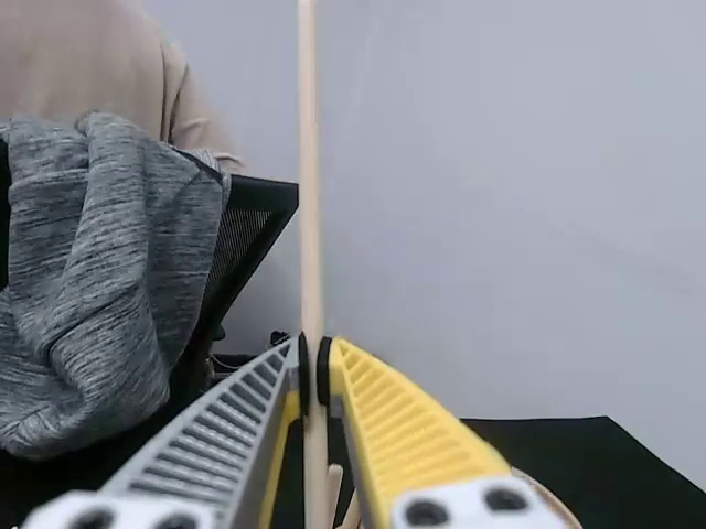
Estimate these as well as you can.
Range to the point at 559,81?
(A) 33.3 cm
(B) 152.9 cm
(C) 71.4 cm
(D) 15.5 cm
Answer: (C) 71.4 cm
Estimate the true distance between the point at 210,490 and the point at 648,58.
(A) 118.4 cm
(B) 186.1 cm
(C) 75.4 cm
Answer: (C) 75.4 cm
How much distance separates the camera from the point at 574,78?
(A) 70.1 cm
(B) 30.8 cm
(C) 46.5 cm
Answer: (A) 70.1 cm
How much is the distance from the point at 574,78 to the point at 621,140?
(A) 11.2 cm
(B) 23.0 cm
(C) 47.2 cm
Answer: (A) 11.2 cm
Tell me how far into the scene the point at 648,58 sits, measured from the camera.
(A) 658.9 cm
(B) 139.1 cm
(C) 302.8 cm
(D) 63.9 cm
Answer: (D) 63.9 cm
